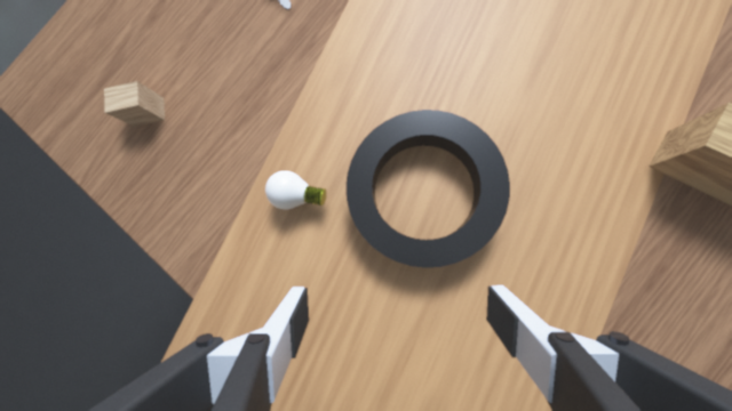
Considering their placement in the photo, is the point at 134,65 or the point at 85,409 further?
the point at 85,409

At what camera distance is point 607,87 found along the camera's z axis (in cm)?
23.9

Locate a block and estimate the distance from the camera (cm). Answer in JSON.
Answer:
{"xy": [134, 104], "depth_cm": 25.7}

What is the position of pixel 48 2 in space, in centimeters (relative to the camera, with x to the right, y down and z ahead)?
(-39.2, -25.1, 38.6)

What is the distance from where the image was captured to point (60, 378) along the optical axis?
105.2 cm

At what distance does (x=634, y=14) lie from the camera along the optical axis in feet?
0.805

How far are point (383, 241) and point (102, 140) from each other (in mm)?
280

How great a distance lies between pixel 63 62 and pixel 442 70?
1.207 ft

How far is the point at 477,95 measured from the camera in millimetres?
251

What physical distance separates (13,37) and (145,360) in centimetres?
100.4

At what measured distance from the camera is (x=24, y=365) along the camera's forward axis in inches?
42.33

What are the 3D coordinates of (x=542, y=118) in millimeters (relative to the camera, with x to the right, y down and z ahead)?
(137, -68, 242)

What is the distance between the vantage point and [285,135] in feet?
0.876

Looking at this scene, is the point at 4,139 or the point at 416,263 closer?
the point at 416,263

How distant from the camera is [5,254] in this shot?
1.154 metres

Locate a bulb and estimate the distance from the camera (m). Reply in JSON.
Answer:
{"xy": [292, 191], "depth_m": 0.231}

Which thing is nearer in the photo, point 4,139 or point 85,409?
point 85,409

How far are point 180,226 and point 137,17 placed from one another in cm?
21.7

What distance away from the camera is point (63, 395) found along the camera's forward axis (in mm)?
1041
